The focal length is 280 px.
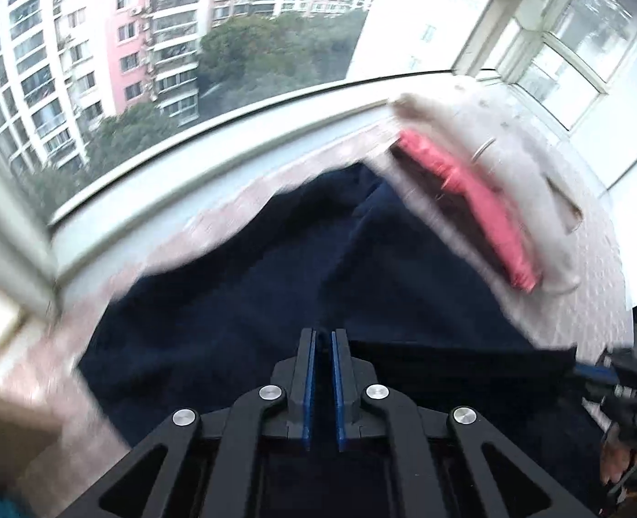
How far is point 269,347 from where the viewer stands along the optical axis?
0.167m

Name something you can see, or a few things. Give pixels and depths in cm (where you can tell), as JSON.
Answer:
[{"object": "window sill", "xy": [192, 172]}, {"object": "beige garment", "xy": [512, 172], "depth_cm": 21.4}, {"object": "navy garment", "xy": [238, 300], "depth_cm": 18.0}]

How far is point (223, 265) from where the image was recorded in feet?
0.610

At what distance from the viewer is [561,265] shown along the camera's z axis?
0.656 ft

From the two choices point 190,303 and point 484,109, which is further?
point 484,109

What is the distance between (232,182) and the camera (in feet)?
0.740

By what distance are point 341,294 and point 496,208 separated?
180mm

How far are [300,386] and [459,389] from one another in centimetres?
13.5

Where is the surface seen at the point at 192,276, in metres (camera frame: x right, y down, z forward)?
(-0.084, 0.012, 0.174)

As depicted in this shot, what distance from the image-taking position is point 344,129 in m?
0.296

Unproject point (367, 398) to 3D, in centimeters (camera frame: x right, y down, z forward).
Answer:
(1.3, 3.9, 7.0)

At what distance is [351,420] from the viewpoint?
6.6 cm

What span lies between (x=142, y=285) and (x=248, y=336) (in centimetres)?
7.9

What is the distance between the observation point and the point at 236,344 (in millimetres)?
165

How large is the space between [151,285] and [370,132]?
278 millimetres

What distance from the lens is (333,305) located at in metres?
0.192

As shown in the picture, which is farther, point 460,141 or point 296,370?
point 460,141

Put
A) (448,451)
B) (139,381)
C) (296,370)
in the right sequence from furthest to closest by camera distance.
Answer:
(139,381) > (296,370) > (448,451)
